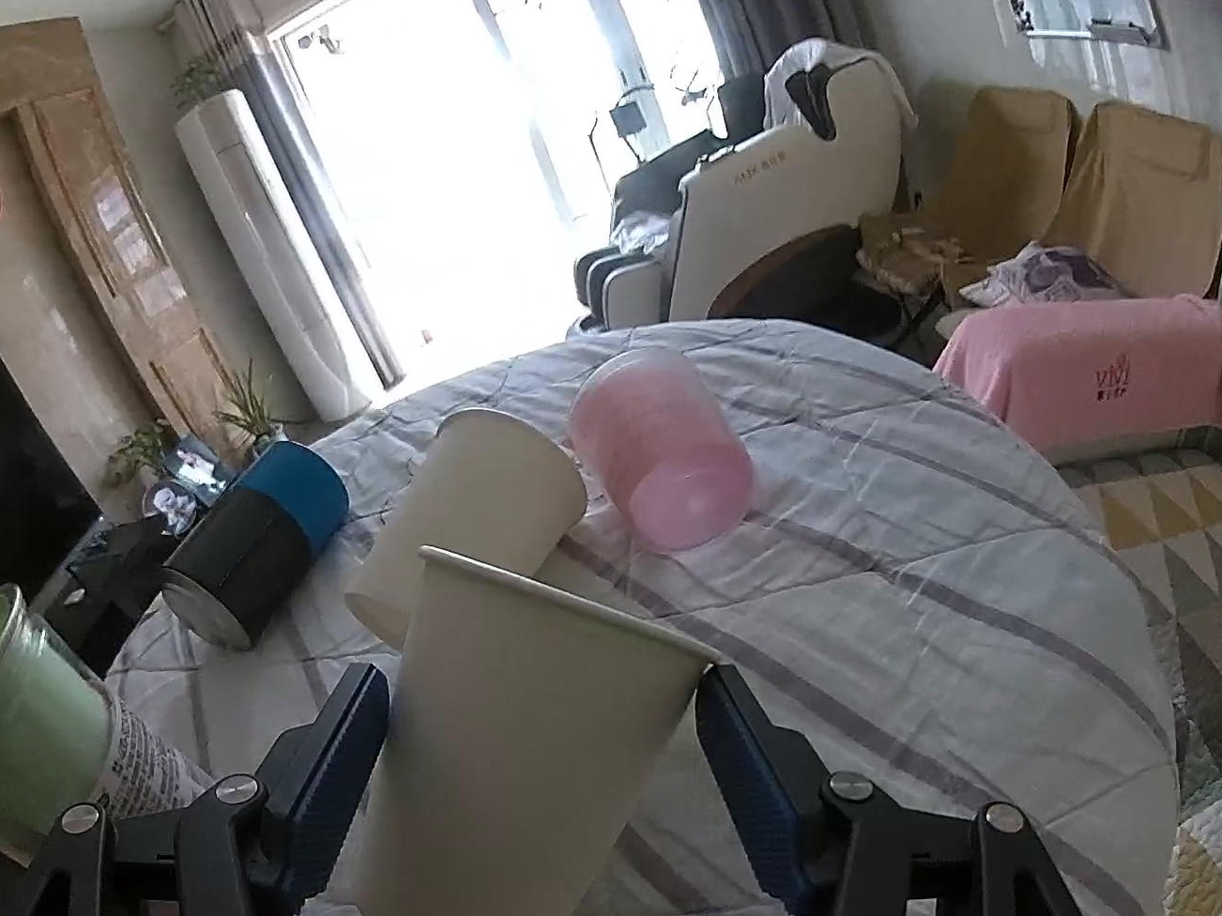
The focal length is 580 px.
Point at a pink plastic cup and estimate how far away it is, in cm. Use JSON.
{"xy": [664, 459], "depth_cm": 19.7}
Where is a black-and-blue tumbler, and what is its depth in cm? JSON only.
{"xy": [260, 543], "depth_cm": 26.9}
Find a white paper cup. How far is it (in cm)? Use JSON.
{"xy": [513, 769], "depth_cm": 9.7}
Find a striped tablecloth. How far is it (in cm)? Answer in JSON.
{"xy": [926, 600], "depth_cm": 16.1}
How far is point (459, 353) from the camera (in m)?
2.764
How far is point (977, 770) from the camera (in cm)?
11.3
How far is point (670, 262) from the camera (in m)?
1.443
